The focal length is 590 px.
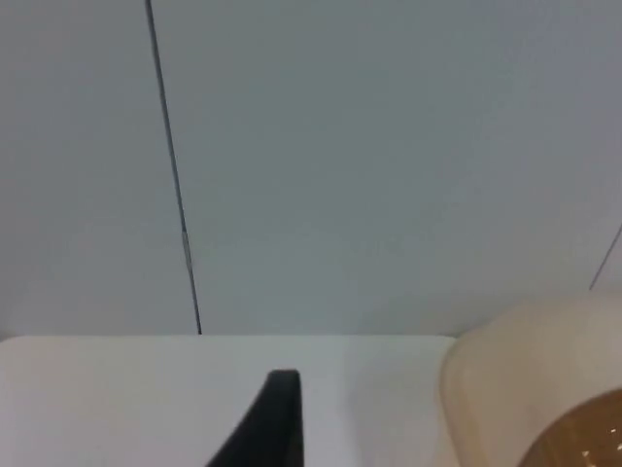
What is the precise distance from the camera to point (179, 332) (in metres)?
0.630

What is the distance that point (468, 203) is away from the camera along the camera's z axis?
20.65 inches

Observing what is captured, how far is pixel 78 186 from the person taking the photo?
489 millimetres

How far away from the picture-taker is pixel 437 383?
459 mm

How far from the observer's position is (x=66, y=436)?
1.781 feet

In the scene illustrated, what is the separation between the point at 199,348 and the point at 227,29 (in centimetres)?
34.2

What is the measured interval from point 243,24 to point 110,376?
1.217 ft

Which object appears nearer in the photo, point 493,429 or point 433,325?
point 493,429

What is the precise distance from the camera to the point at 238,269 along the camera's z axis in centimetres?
56.7

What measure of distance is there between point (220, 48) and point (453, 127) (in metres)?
0.187

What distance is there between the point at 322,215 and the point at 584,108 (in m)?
0.225

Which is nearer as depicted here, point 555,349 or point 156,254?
point 555,349

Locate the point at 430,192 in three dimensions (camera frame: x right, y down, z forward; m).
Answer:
(0.099, -0.045, 0.513)

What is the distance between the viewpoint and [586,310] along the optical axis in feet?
1.215

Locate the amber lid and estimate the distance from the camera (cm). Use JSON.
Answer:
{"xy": [583, 439], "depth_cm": 32.2}

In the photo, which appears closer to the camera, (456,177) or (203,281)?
(456,177)

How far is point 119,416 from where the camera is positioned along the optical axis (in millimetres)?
561

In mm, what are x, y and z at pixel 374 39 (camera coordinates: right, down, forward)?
(41, -141, 413)
